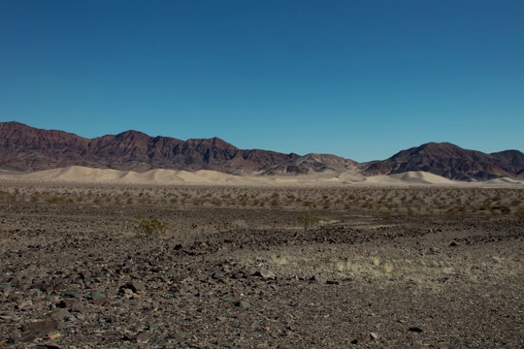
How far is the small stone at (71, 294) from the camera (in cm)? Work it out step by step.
Edge pixels: (61, 293), (80, 293)
Actual size ≈ 33.8 cm
Size in the image = 80 − 61 = 19 px
Focal length ≈ 480 px
Depth = focal length × actual size / size in the image = 480 × 33.8 / 19 = 853.9 cm
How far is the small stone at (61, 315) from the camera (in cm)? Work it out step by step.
Edge pixels: (51, 317), (68, 312)
Actual size ≈ 28.1 cm
Size in the image = √((68 − 51)² + (317 − 312)²) = 18 px
Depth = focal length × actual size / size in the image = 480 × 28.1 / 18 = 749.3 cm
